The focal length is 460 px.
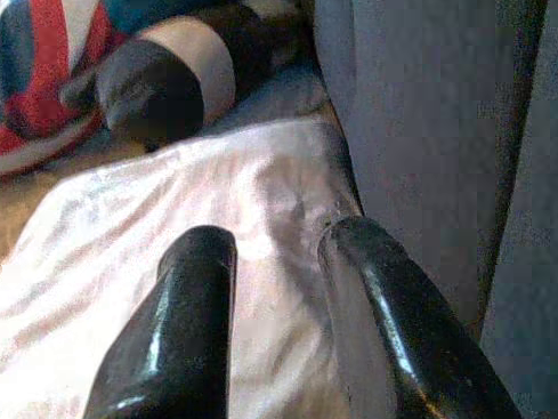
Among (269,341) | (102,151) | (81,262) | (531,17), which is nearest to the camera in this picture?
(531,17)

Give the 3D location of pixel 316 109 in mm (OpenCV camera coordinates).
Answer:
(53, -141, 655)

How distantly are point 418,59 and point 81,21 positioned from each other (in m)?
0.56

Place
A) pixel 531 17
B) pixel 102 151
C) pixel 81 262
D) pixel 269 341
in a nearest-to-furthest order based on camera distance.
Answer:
pixel 531 17, pixel 269 341, pixel 81 262, pixel 102 151

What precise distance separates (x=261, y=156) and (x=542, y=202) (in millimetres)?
330

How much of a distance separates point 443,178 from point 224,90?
0.46 metres

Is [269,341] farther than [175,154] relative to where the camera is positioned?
No

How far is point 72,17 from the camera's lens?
1.988 feet

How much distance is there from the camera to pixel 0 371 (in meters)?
0.34

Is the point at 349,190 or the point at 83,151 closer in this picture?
the point at 349,190

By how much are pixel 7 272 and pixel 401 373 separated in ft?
1.49

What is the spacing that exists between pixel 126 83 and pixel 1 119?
0.744 feet

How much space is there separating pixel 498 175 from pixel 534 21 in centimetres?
4.7

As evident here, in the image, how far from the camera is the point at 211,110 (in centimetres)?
59.8

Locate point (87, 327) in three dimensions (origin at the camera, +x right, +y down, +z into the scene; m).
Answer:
(-0.143, 0.088, 0.338)

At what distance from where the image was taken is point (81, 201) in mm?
460

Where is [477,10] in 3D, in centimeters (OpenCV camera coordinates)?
(5.6, -5.6, 13.2)

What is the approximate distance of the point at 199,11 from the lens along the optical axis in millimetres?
595

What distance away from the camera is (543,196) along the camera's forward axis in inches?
4.30

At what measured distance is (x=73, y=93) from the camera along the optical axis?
63.9 cm

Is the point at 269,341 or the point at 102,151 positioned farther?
the point at 102,151

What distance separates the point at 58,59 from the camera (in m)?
0.63

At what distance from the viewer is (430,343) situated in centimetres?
6.1
